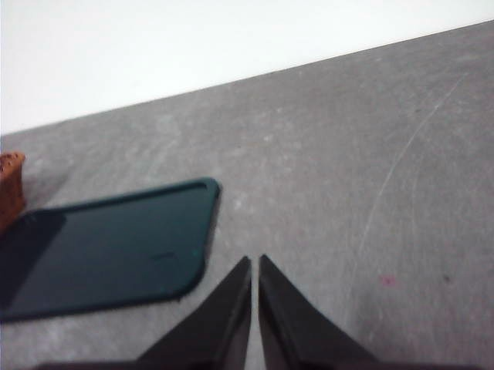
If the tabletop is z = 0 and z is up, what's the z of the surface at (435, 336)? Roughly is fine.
0 centimetres.
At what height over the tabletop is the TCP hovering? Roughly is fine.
12 centimetres.
